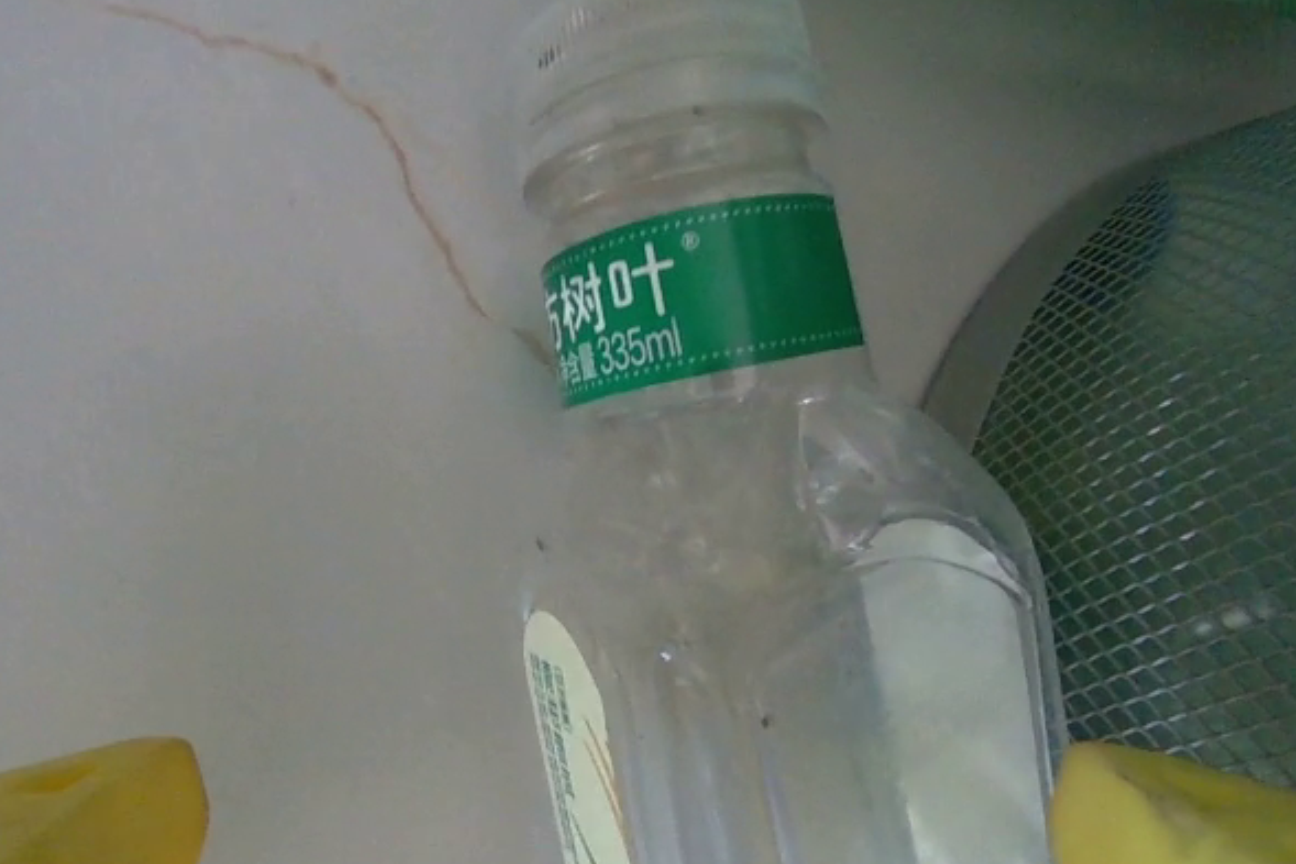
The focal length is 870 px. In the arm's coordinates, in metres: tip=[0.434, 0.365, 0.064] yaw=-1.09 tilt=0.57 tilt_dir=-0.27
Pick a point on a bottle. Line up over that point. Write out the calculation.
Bottle: pixel (791, 651)
Going straight down, the gripper lands at: (630, 783)
Gap right in the image ≈ 0.016 m
Gap up in the image ≈ 0.014 m
Image right, in the arm's axes = (cos(yaw), sin(yaw)) = (cos(-1.09), sin(-1.09)) = (0.462, -0.887)
Image up, in the arm's axes = (-sin(yaw), cos(yaw)) = (0.887, 0.462)
Move = gap right * image right + gap up * image up = 0.016 * (0.462, -0.887) + 0.014 * (0.887, 0.462) = (0.020, -0.008) m
Goal = tip + move = (0.434, 0.365) + (0.020, -0.008) = (0.454, 0.357) m
Distance to move = sqrt(0.020^2 + (-0.008)^2) = 0.022 m
Lined up to begin with (within 0.02 m)? 0.022 >= 0.02, so no
